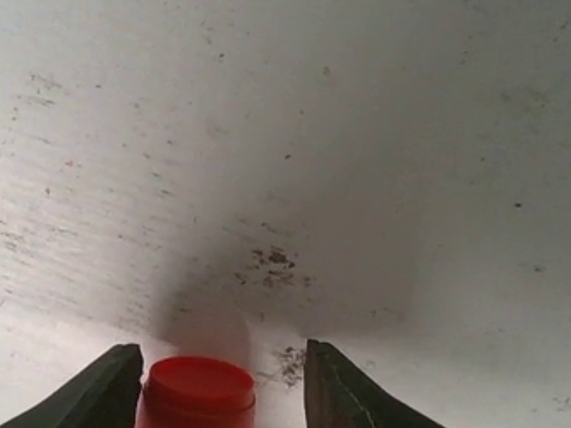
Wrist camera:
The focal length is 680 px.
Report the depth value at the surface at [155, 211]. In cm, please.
About 14.8 cm.
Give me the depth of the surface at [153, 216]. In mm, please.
About 148 mm.
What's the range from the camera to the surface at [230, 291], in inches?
About 6.1 in.
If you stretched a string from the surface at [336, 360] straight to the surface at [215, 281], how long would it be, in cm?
About 3.8 cm.
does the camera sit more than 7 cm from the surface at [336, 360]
Yep.
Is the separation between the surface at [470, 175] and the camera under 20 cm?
Yep.
